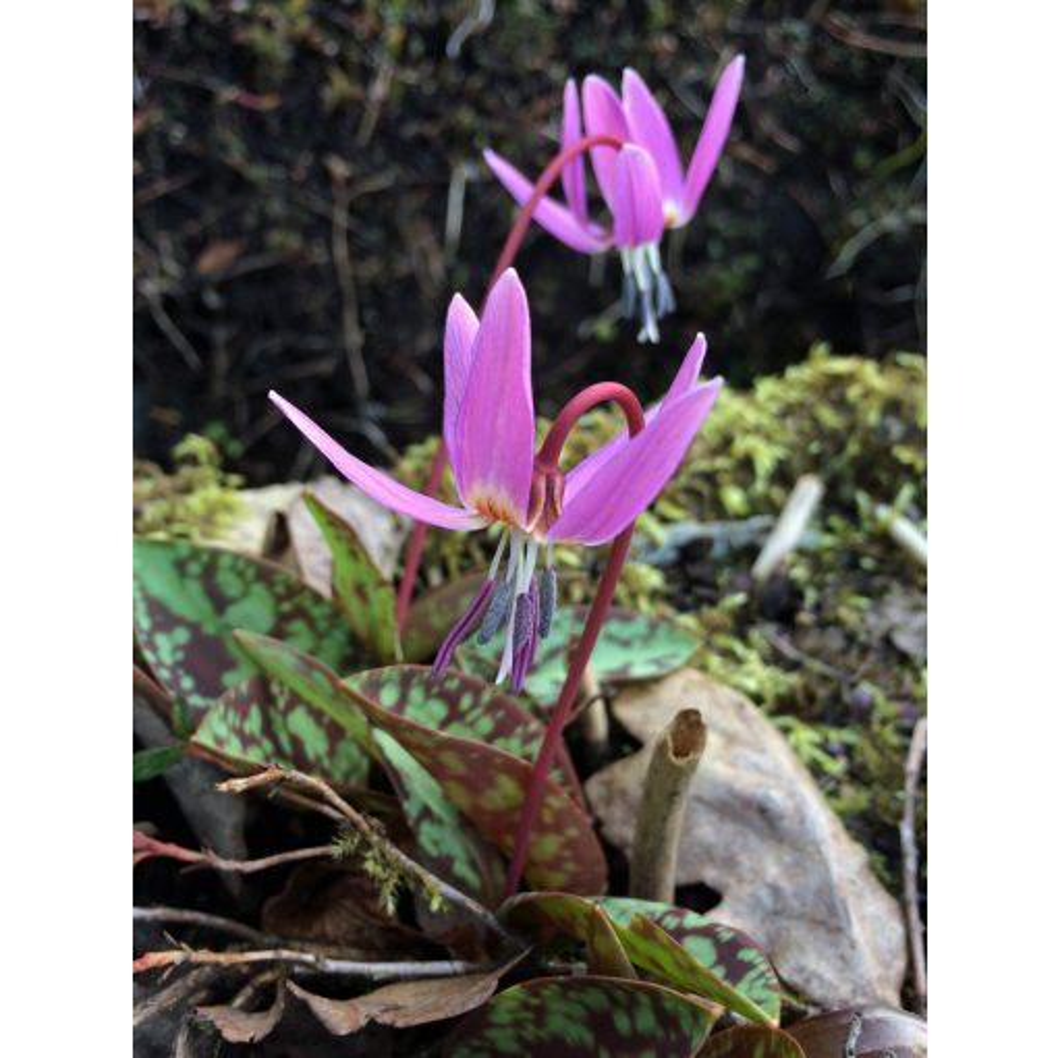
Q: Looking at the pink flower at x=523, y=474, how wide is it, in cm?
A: ~5 cm
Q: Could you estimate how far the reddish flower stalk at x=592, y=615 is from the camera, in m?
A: ~0.30 m
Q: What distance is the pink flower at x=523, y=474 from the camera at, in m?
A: ~0.28 m
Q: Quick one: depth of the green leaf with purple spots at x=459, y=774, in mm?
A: ~331 mm
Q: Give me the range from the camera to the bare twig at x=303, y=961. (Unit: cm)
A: ~32 cm
